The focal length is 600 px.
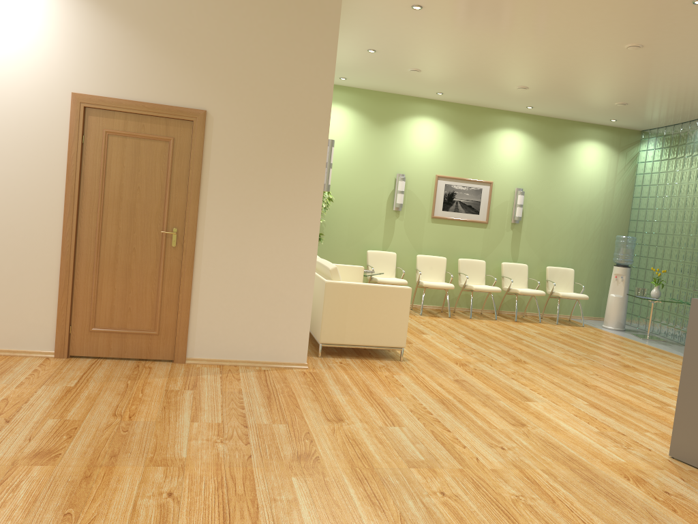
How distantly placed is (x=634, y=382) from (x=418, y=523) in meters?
4.21

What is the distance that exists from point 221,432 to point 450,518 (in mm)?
1500

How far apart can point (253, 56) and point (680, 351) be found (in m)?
6.94

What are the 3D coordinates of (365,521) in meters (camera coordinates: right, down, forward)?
(0.08, 1.19, 2.78)

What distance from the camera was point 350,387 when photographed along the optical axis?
4.91m

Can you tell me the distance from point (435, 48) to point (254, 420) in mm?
4766

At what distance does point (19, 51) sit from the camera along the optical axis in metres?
4.64

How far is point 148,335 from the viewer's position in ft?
16.6

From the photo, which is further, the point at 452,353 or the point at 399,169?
the point at 399,169

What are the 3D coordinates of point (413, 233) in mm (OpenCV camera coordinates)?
(1039, -467, 9754)

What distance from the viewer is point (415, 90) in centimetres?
909

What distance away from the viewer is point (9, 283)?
15.7 ft

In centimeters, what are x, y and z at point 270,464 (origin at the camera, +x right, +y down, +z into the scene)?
(-43, 110, 329)

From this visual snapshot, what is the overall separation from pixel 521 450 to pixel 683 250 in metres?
6.70

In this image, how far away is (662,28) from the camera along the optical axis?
547cm

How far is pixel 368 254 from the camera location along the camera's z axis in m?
9.42

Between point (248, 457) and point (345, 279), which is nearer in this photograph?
point (248, 457)

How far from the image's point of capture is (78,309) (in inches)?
193

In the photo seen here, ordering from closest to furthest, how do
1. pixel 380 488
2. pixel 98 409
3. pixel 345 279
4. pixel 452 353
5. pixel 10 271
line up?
pixel 380 488 < pixel 98 409 < pixel 10 271 < pixel 452 353 < pixel 345 279

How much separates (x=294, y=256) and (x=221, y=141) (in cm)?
113

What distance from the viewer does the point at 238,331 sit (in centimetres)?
520

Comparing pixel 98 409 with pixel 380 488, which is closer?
pixel 380 488

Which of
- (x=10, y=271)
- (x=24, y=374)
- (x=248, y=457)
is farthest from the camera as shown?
(x=10, y=271)
